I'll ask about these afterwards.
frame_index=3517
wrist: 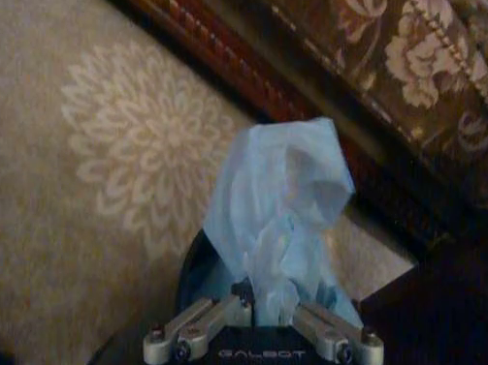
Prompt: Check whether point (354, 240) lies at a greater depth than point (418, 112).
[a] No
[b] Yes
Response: b

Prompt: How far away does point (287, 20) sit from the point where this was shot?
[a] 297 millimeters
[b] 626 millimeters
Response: b

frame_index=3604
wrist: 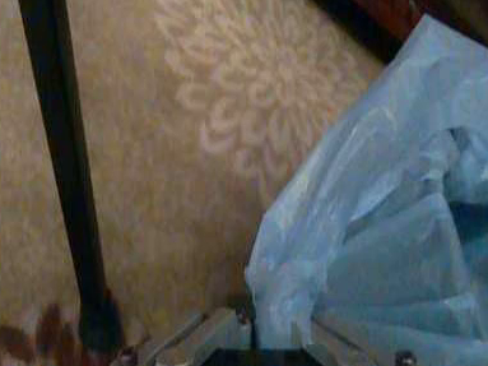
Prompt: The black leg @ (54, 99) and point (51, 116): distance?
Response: 10 millimeters

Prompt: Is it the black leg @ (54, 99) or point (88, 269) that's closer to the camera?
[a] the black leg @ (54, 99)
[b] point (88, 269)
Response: a

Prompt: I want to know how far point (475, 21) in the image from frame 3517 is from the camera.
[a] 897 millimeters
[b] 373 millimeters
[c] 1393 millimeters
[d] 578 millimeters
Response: a

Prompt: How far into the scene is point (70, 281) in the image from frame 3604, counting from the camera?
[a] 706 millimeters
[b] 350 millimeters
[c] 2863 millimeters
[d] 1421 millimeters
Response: b

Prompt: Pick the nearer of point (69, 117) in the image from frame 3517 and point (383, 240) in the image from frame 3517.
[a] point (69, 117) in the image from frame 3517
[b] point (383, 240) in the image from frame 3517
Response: a

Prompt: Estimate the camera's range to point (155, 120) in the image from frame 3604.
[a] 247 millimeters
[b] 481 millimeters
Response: b

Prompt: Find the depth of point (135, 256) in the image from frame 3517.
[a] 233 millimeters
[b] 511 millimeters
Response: b

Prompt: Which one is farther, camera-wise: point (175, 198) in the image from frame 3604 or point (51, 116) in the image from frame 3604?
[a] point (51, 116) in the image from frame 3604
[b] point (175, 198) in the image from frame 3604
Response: b

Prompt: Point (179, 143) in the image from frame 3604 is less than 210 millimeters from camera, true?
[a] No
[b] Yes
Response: a

